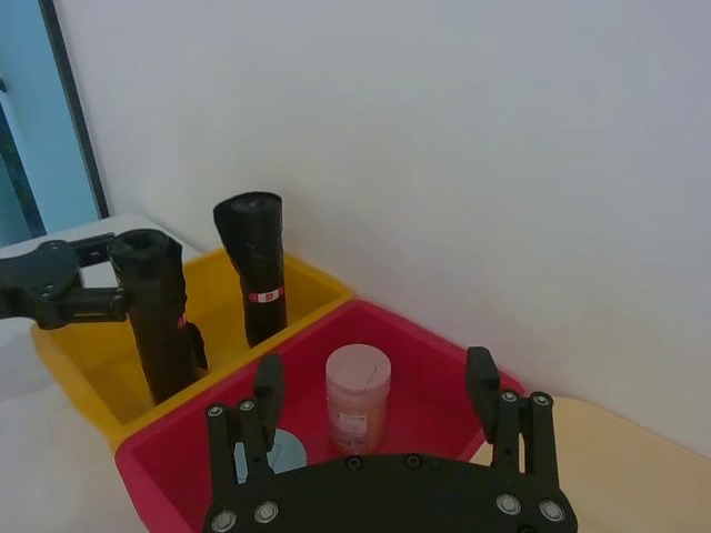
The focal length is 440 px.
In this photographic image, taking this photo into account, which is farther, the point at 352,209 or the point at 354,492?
the point at 352,209

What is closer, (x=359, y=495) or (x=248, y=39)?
(x=359, y=495)

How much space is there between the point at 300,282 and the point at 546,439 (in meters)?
0.362

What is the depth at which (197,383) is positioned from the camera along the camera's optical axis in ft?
1.069

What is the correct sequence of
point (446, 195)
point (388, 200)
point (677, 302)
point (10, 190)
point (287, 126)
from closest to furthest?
point (677, 302) → point (446, 195) → point (388, 200) → point (287, 126) → point (10, 190)

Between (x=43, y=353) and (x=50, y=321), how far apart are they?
0.091 metres

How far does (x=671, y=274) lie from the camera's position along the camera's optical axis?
0.829 feet

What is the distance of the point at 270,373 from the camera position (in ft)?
0.523

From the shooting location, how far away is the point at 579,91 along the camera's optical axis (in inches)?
9.80

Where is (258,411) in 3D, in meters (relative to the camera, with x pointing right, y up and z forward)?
(-0.033, -0.048, 0.145)

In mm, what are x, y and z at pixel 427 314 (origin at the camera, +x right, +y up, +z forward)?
(62, -43, 392)

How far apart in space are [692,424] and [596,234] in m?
0.136

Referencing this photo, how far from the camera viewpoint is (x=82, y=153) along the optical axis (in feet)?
2.455

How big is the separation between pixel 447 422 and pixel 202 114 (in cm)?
42.1

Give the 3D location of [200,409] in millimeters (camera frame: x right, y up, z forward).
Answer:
(-112, -102, 311)

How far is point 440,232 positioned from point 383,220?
0.057m

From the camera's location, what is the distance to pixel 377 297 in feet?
1.400

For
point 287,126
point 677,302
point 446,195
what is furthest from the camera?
point 287,126

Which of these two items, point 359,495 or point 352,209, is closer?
point 359,495

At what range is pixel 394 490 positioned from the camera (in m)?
0.104

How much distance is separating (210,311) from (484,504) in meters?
0.453

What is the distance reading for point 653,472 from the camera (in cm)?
28.4

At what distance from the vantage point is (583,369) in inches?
12.30
